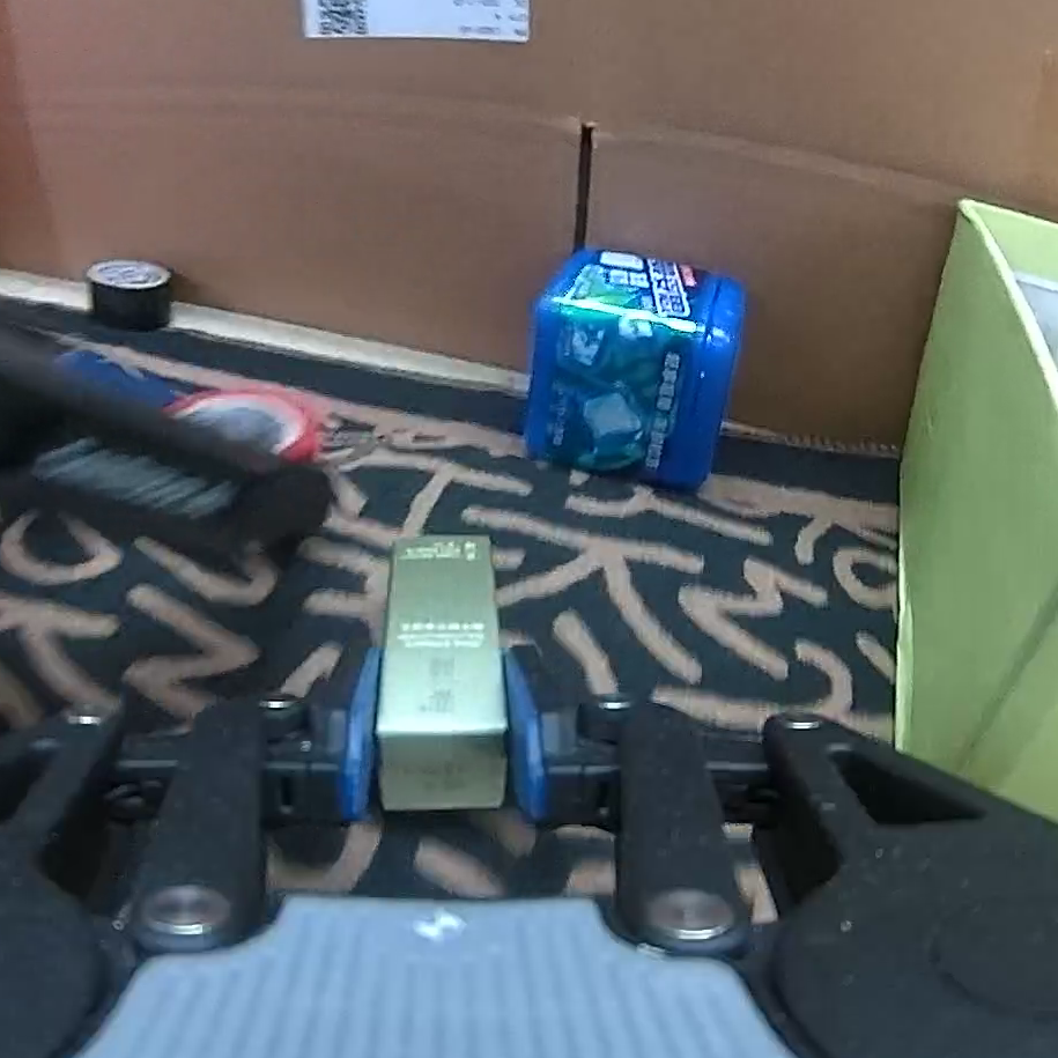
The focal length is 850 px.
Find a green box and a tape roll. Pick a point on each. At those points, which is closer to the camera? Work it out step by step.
Green box: at (443, 718), depth ≈ 11.6 cm
Tape roll: at (128, 296), depth ≈ 32.8 cm
Compare the depths: 11.6 < 32.8
Answer: green box
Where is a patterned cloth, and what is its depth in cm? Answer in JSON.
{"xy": [745, 599], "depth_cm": 20.6}
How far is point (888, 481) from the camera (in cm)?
25.4
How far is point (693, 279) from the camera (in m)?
0.251
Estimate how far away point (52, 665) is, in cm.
18.0
